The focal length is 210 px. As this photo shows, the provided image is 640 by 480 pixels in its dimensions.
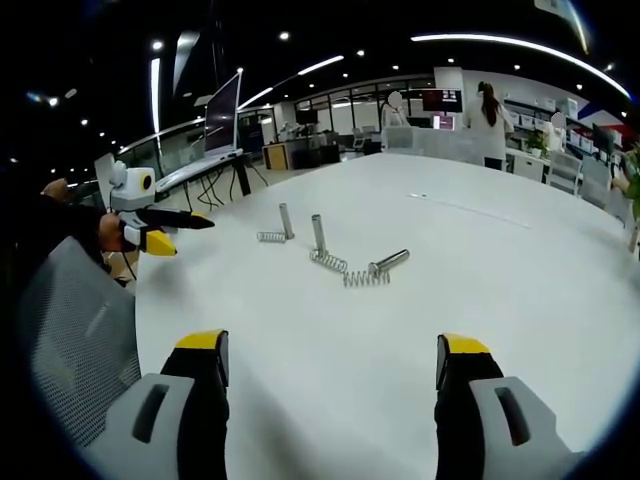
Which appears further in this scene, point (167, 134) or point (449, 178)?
point (167, 134)

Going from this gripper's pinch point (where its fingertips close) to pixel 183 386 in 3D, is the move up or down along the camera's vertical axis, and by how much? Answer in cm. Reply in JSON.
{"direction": "up", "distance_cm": 1.7}

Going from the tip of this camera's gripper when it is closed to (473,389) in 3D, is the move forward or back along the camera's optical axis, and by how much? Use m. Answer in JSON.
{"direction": "back", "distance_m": 0.083}

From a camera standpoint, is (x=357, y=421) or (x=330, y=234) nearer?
(x=357, y=421)

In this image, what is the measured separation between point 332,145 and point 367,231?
534.5 cm

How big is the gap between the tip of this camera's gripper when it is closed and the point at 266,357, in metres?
0.079

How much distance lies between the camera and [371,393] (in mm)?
125

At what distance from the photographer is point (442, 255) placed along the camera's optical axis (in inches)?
10.05

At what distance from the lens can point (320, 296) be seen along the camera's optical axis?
22.4 centimetres

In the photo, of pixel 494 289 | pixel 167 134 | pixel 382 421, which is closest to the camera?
pixel 382 421

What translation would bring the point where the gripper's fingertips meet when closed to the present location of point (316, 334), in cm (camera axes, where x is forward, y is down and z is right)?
(5.6, 2.0, -1.5)

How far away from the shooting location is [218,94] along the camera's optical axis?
1.707ft

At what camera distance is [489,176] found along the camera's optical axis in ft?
1.975

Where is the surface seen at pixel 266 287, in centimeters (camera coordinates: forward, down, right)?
(24.6, 5.2, -7.5)

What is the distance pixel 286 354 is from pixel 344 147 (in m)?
6.393

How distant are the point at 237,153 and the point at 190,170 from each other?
5.81 inches

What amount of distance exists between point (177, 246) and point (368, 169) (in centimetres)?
65.9

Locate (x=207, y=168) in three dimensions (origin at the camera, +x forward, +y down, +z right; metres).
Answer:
(0.466, -0.200, -0.318)

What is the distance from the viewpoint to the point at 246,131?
5.192 m

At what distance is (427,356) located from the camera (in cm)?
14.3

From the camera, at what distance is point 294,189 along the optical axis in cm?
60.5

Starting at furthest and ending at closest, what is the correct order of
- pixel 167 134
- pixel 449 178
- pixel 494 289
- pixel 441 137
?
pixel 167 134, pixel 441 137, pixel 449 178, pixel 494 289

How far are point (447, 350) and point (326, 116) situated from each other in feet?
21.756

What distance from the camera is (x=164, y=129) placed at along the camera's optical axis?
13.381 ft

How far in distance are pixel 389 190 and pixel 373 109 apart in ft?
19.742

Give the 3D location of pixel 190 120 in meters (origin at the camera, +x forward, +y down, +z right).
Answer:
(4.382, -3.593, -3.999)

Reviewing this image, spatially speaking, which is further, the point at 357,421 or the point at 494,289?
the point at 494,289
